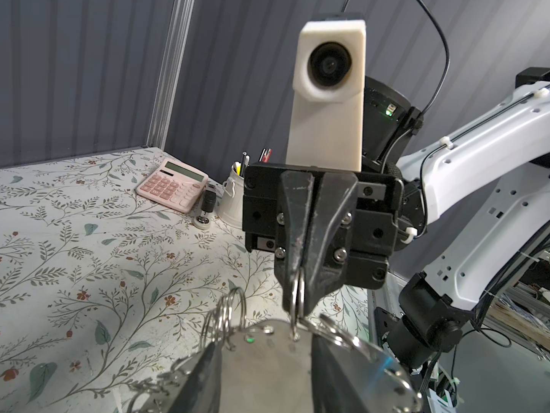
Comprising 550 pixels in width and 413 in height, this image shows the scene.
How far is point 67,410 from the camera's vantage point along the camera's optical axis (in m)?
0.23

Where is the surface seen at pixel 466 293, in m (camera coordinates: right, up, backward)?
(0.266, -0.114, -0.369)

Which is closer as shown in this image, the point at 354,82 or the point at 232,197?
the point at 354,82

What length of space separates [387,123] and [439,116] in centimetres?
49.4

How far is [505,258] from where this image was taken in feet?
1.16

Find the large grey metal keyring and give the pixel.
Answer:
(267, 361)

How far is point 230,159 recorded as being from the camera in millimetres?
782

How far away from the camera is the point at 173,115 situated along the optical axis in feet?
2.60

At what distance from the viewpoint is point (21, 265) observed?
0.31 meters

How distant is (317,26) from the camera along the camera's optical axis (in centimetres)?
13.0

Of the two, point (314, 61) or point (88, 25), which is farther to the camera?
point (88, 25)

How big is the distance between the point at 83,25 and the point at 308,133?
59.0cm

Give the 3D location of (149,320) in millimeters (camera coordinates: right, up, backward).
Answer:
(-164, -139, -328)

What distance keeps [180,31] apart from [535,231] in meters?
0.84

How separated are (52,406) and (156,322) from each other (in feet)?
0.39

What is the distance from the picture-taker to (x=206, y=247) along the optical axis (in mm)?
496

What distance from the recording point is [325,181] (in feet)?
0.49

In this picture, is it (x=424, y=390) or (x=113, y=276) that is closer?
(x=113, y=276)
